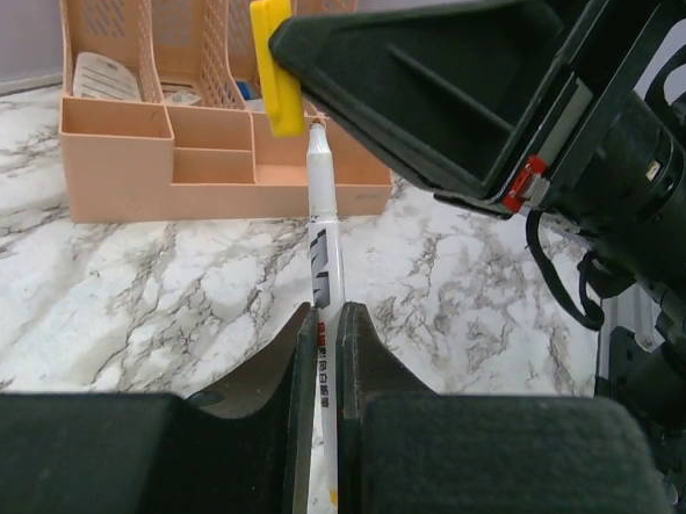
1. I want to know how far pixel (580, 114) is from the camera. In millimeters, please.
148
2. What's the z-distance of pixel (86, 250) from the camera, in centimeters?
38.5
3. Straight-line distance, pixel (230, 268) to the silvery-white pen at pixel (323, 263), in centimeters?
29.2
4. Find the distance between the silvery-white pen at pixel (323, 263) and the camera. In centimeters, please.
13.8
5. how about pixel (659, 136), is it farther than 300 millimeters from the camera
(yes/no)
No.
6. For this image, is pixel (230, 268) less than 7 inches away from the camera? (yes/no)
No.
